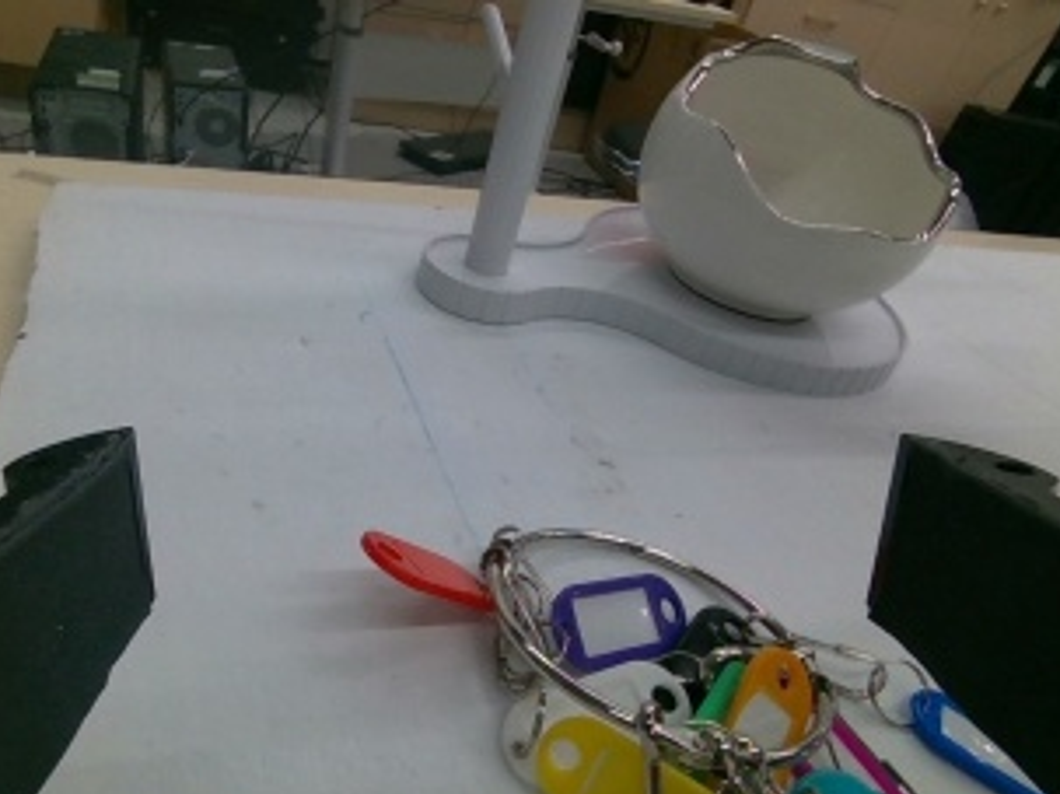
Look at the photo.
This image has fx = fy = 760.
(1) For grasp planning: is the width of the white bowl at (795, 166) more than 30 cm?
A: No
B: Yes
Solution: A
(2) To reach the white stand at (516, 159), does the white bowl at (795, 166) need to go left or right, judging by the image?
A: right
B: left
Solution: B
